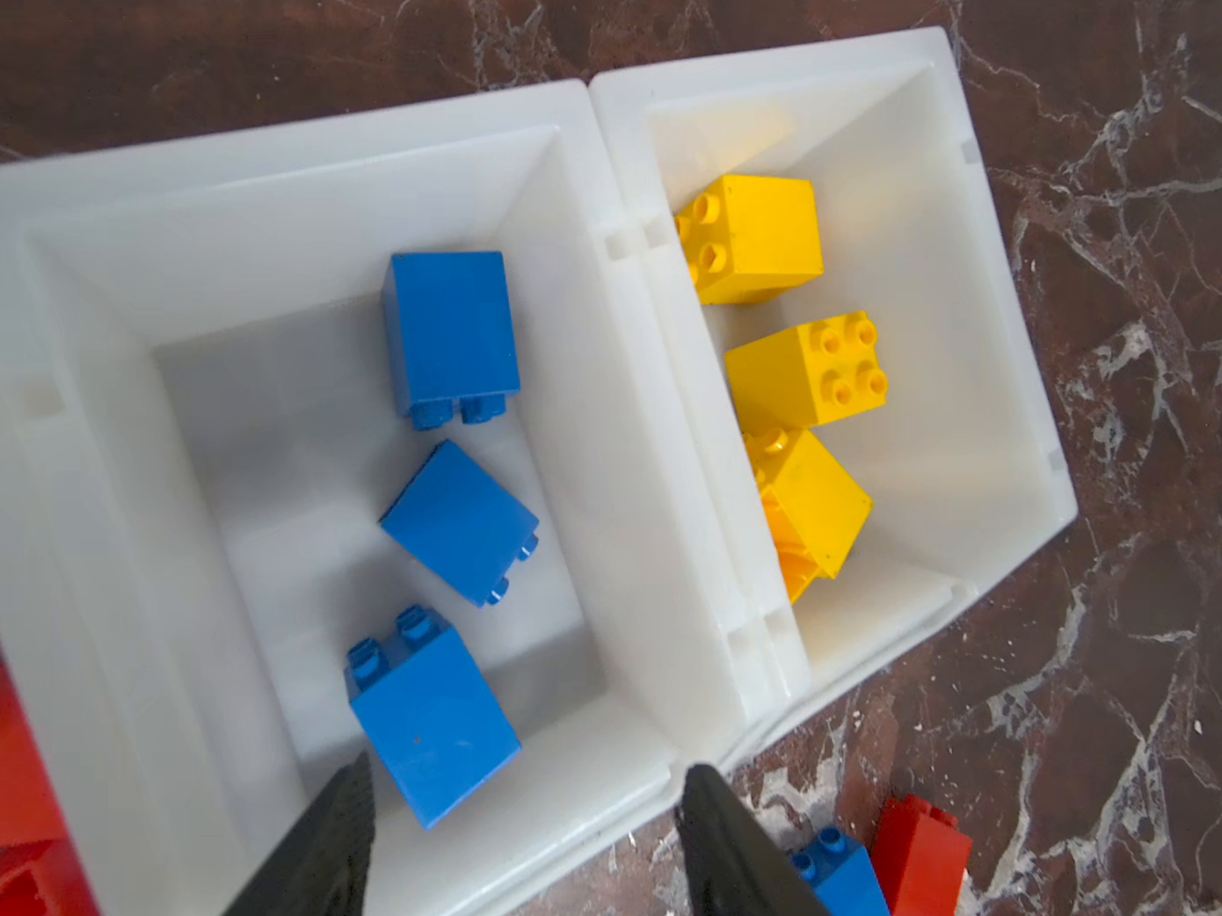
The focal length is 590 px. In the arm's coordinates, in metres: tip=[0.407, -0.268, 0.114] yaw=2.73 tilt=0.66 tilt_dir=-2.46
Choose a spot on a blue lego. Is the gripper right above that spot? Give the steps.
Blue lego: at (421, 696)
Going straight down, the gripper lands at: (444, 694)
Error right in the picture ≈ -0.006 m
Error up in the picture ≈ 0.001 m
Picture right, in the arm's axes = (cos(yaw), sin(yaw)) = (cos(2.73), sin(2.73)) = (-0.916, 0.400)
Picture up, in the arm's axes = (-sin(yaw), cos(yaw)) = (-0.400, -0.916)
Move = error right * picture right + error up * picture up = -0.006 * (-0.916, 0.400) + 0.001 * (-0.400, -0.916) = (0.005, -0.003) m
Goal = tip + move = (0.407, -0.268) + (0.005, -0.003) = (0.412, -0.271) m
Length of the move = sqrt(0.005^2 + (-0.003)^2) = 0.006 m
Lined up (within 0.02 m)? 0.006 < 0.02, so yes
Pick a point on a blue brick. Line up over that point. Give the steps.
Blue brick: at (456, 520)
Going straight down, the gripper lands at: (444, 694)
Error right in the picture ≈ 0.006 m
Error up in the picture ≈ 0.043 m
Picture right, in the arm's axes = (cos(yaw), sin(yaw)) = (cos(2.73), sin(2.73)) = (-0.916, 0.400)
Picture up, in the arm's axes = (-sin(yaw), cos(yaw)) = (-0.400, -0.916)
Move = error right * picture right + error up * picture up = 0.006 * (-0.916, 0.400) + 0.043 * (-0.400, -0.916) = (-0.023, -0.037) m
Goal = tip + move = (0.407, -0.268) + (-0.023, -0.037) = (0.384, -0.305) m
Length of the move = sqrt((-0.023)^2 + (-0.037)^2) = 0.044 m
Lined up before moving (within 0.02 m)? 0.044 >= 0.02, so no
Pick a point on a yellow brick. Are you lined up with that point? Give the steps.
Yellow brick: at (750, 224)
Going straight down, the gripper lands at: (444, 694)
Error right in the picture ≈ 0.101 m
Error up in the picture ≈ 0.136 m
Picture right, in the arm's axes = (cos(yaw), sin(yaw)) = (cos(2.73), sin(2.73)) = (-0.916, 0.400)
Picture up, in the arm's axes = (-sin(yaw), cos(yaw)) = (-0.400, -0.916)
Move = error right * picture right + error up * picture up = 0.101 * (-0.916, 0.400) + 0.136 * (-0.400, -0.916) = (-0.147, -0.084) m
Goal = tip + move = (0.407, -0.268) + (-0.147, -0.084) = (0.260, -0.352) m
Length of the move = sqrt((-0.147)^2 + (-0.084)^2) = 0.169 m
Lined up (within 0.02 m)? 0.169 >= 0.02, so no
